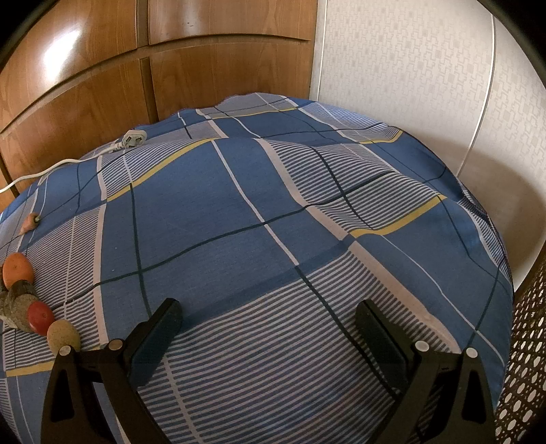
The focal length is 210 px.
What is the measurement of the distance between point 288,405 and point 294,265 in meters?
0.082

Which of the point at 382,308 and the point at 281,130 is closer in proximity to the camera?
the point at 382,308

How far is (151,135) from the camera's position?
10.65 inches

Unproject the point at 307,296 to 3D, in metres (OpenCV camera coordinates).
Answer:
(0.022, 0.033, 0.115)

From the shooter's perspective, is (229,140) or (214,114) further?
(214,114)

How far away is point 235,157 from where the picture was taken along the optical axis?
0.177 metres

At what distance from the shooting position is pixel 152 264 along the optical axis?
0.124 meters

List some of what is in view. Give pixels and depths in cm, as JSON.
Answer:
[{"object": "bed", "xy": [273, 212], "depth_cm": 16.0}]

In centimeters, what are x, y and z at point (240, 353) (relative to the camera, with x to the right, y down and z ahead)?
(-1.4, 5.7, 9.2)

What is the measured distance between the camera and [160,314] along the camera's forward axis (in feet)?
0.273

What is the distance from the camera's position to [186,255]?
0.131 metres

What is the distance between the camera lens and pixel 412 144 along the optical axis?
26.4 centimetres

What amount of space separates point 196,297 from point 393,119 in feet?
1.432

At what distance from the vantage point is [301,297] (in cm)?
11.4

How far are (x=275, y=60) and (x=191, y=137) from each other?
299 mm

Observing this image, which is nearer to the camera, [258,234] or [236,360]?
[236,360]

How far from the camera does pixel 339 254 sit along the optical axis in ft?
0.419

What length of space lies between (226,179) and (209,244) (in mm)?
68
